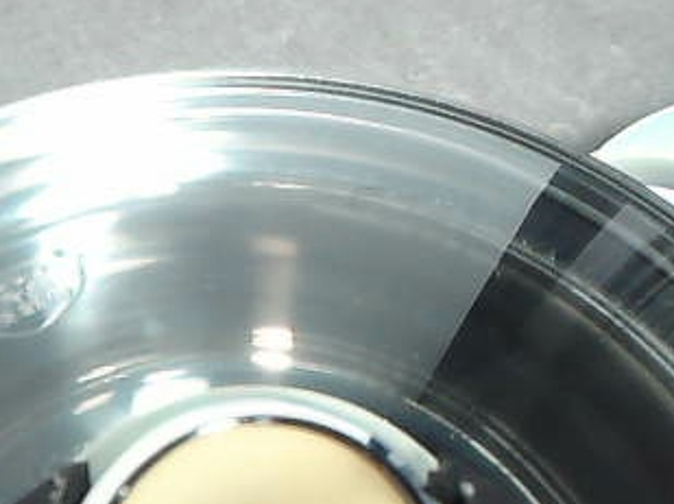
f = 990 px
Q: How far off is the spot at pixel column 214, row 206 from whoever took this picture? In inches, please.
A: 8.1 in.
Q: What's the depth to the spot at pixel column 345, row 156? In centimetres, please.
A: 20.7 cm.
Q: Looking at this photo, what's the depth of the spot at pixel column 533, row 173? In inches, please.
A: 8.0 in.
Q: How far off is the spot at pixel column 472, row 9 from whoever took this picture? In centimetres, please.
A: 42.6 cm.
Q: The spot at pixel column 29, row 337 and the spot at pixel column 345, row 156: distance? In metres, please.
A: 0.077 m.
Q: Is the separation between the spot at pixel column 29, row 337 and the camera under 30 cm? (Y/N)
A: Y.
